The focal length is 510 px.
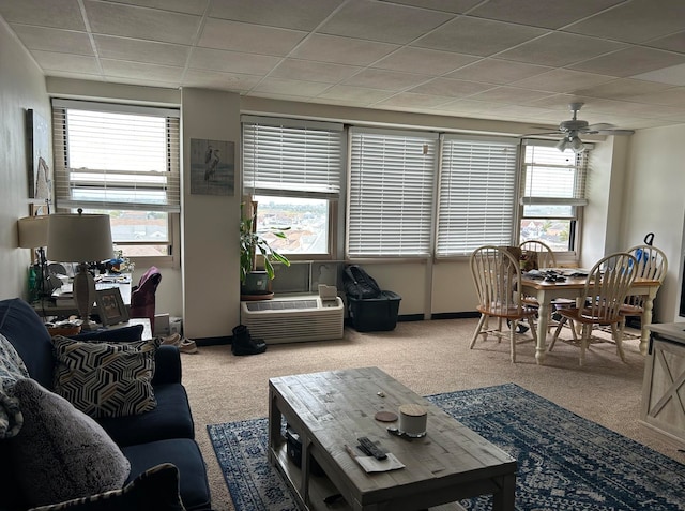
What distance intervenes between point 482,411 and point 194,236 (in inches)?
114

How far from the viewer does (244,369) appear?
4148mm

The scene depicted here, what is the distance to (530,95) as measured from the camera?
450cm

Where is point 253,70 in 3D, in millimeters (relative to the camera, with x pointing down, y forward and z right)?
(-1410, 3857, -681)

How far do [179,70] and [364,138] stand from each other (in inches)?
90.1

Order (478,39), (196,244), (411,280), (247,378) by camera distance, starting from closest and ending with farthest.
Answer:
(478,39)
(247,378)
(196,244)
(411,280)

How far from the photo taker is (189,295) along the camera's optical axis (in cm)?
472

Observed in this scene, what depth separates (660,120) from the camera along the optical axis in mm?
5516

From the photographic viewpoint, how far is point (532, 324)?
4.84 meters

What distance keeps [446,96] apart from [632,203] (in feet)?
10.5

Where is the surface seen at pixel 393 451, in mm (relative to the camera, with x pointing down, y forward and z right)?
(731, 1891, 190)

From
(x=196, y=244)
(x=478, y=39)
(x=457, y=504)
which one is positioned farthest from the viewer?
(x=196, y=244)

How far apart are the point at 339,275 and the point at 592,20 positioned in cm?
364

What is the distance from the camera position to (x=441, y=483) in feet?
5.69

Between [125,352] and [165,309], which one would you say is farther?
[165,309]

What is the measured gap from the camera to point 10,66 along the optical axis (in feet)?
10.2

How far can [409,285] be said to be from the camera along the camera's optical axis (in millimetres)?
5996

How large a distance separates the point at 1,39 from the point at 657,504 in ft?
13.9

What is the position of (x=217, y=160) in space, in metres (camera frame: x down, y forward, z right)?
(-0.88, 4.66, -1.15)

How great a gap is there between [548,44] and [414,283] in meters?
3.38

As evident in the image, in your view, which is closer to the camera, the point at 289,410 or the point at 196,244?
the point at 289,410

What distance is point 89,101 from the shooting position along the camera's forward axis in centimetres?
460

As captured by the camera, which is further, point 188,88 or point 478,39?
point 188,88
